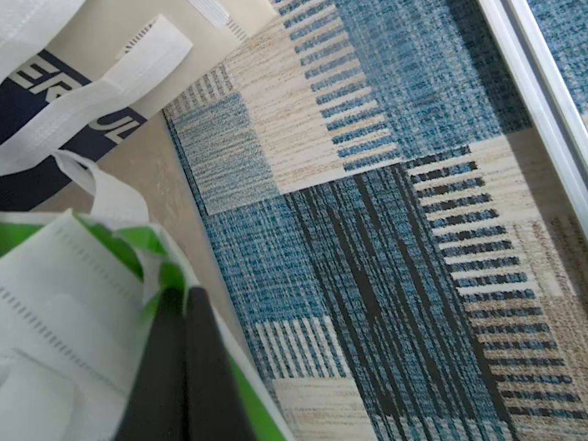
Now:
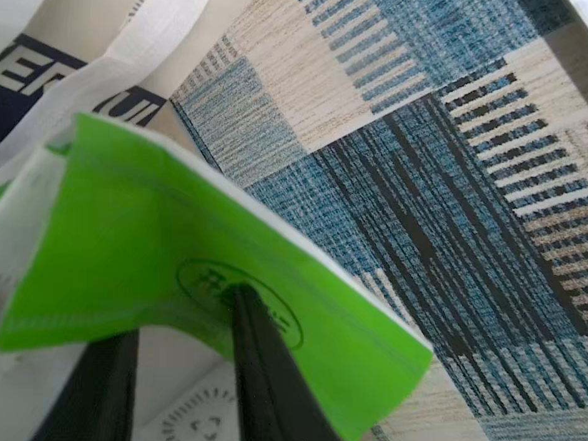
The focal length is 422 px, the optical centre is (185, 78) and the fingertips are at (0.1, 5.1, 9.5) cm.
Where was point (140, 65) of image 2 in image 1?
[130, 91]
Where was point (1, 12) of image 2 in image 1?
[28, 33]
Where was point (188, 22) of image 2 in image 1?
[173, 62]
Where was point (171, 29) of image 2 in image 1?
[159, 65]
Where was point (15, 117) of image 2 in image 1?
[21, 122]
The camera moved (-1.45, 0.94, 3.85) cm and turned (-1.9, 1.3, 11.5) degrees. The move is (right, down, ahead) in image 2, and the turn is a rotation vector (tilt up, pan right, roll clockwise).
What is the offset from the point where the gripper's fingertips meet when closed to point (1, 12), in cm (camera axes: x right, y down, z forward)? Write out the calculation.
Match in image 1: (28, 33)
Lens distortion: small
With the camera's turn undone = (28, 33) rotated by (1.9, -1.3, -11.5) degrees = (9, 52)
Shift in y = 52 - 12 = 40 px
Pixels from centre = 52 - 78 = -26 px
Depth = (focal length * move down - pixels from centre * move ahead) / shift = (422 * 0.94 - (-26) * 3.85) / 40 = (396.68 - (-100.1)) / 40 = 496.78 / 40 = 12.4 cm
Right of the camera = (x - centre x) * depth / focal length = (1 - 185) * 12.4 / 422 = -5.4 cm
Down from the camera = (y - centre y) * depth / focal length = (12 - 78) * 12.4 / 422 = -1.9 cm
Offset = (right, down, depth) - fingertips = (-5.4, -1.9, 12.4) - (0.1, 5.1, 9.5) = (-5.5, -7.0, 2.9) cm
Would the fingertips close on that exact spot? no
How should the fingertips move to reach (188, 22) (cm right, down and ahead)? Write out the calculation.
Match in image 1: (173, 62)
Lens distortion: small
With the camera's turn undone = (173, 62) rotated by (1.9, -1.3, -11.5) degrees = (159, 52)
Shift in y = 52 - 22 = 30 px
Pixels from centre = 52 - 78 = -26 px
Depth = (focal length * move down - pixels from centre * move ahead) / shift = (422 * 0.94 - (-26) * 3.85) / 30 = (396.68 - (-100.1)) / 30 = 496.78 / 30 = 16.6 cm
Right of the camera = (x - centre x) * depth / focal length = (188 - 185) * 16.6 / 422 = 0.1 cm
Down from the camera = (y - centre y) * depth / focal length = (22 - 78) * 16.6 / 422 = -2.2 cm
Offset = (right, down, depth) - fingertips = (0.1, -2.2, 16.6) - (0.1, 5.1, 9.5) = (0.0, -7.3, 7.1) cm
Would the fingertips close on that exact spot? no
